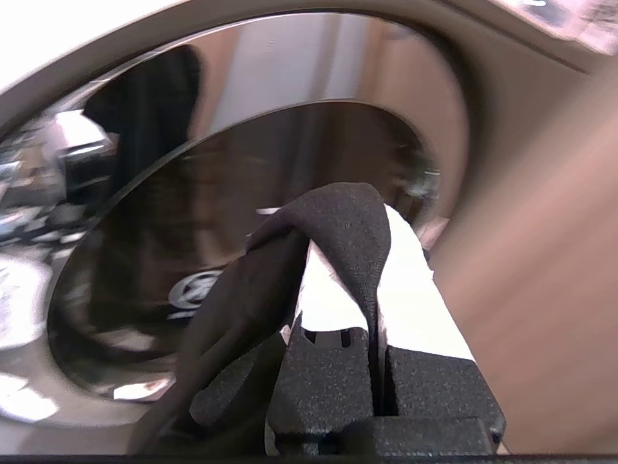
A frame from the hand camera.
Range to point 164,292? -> 38.4 centimetres
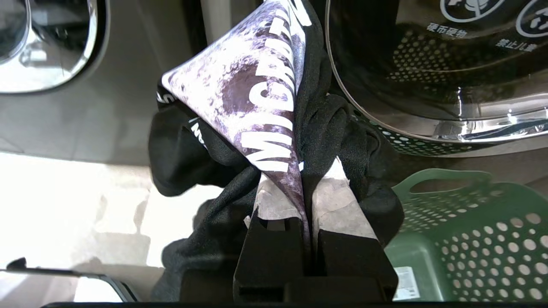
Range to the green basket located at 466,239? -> 58.6 centimetres
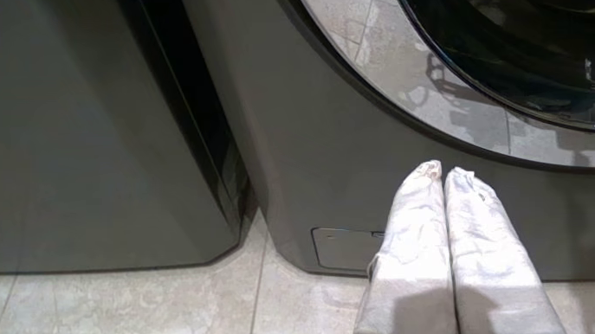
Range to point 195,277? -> 81.6 centimetres
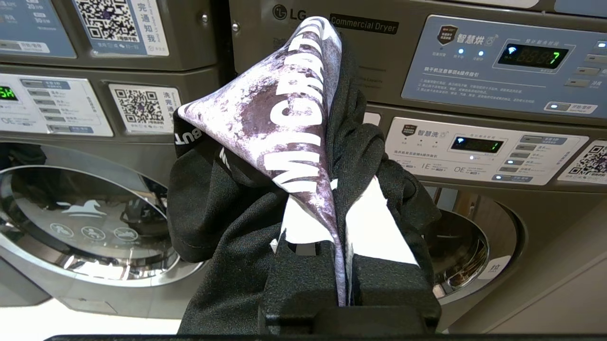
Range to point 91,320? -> 112.1 centimetres
